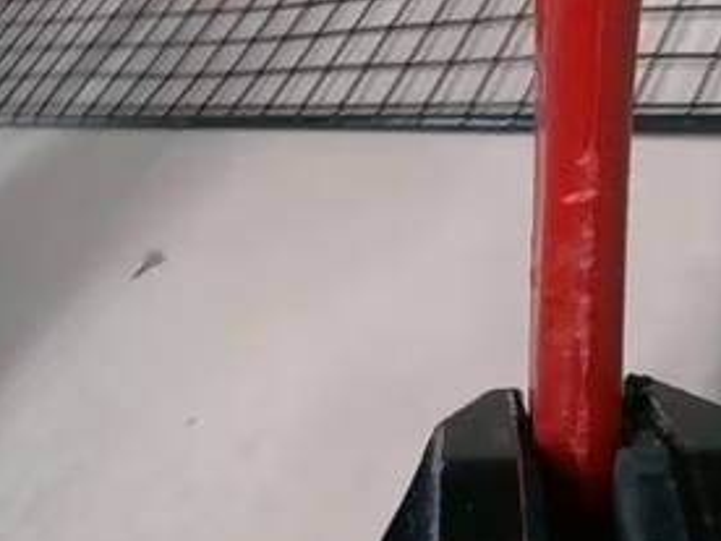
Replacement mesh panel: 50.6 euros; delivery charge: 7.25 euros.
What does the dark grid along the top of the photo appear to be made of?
The dark grid appears to be made of metal wire.
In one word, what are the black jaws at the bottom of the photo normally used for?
Gripping
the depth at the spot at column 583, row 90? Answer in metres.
0.077 m
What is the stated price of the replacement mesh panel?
50.6 euros
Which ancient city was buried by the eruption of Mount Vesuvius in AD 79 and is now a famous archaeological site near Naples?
Pompeii
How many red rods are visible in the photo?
One red rod
